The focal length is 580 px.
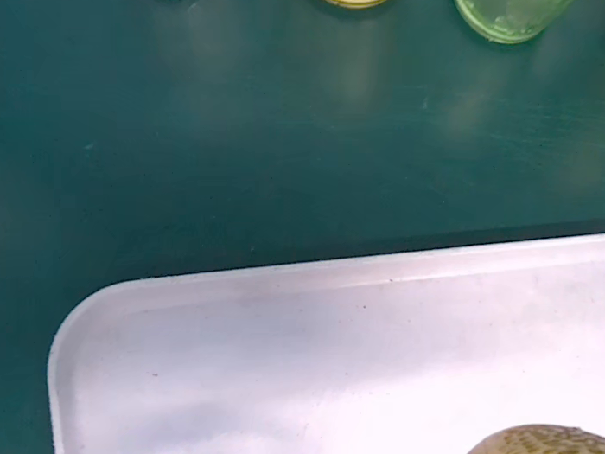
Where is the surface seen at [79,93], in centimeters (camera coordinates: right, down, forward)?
(-9.2, -4.9, 28.5)

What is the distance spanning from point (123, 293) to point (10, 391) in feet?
0.186

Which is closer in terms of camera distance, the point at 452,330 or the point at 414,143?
the point at 452,330

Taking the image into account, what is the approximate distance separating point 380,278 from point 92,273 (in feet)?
0.398

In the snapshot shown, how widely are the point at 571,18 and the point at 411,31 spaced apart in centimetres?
8.5

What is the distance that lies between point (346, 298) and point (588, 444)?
0.498ft

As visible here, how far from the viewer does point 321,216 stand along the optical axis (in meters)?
0.272

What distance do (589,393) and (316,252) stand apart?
0.143m

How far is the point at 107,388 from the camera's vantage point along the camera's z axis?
0.250m

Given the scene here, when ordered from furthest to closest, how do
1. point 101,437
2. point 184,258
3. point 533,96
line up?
point 533,96
point 184,258
point 101,437

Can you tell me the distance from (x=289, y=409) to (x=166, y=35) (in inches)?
6.45

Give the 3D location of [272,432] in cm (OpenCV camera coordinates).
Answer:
(-1.3, 8.3, 24.6)

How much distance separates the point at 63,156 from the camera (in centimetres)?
27.8

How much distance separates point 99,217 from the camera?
27.1cm

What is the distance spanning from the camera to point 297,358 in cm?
25.4

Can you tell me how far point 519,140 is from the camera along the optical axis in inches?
11.15

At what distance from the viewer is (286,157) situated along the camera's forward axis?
27.9cm

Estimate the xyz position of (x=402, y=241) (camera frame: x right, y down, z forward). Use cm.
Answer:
(4.7, 0.8, 27.0)

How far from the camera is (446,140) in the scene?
0.283 metres

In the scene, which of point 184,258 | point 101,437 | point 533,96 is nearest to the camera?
point 101,437

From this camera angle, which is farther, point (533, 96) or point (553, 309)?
point (533, 96)

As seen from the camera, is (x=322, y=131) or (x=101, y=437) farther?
(x=322, y=131)

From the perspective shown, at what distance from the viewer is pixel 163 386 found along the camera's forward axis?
250 millimetres
